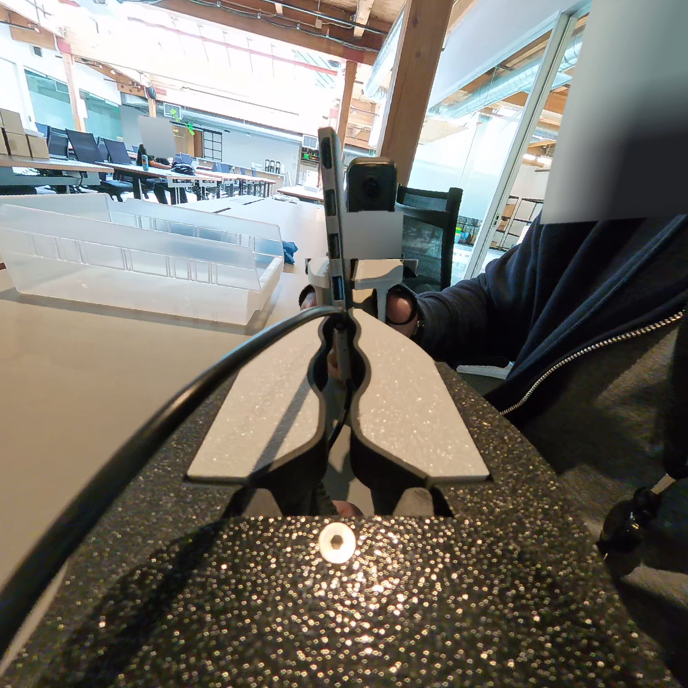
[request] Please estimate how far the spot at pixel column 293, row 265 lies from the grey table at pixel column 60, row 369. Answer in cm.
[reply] Around 51.2 centimetres
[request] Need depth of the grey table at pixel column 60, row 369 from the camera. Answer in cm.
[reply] Around 25.0 centimetres
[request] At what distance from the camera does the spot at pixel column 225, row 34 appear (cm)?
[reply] Around 484.3 centimetres
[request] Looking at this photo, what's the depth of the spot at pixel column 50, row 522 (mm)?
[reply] Around 151 millimetres
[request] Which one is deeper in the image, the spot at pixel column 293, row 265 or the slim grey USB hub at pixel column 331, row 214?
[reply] The spot at pixel column 293, row 265
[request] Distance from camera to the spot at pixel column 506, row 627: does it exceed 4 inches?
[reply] No
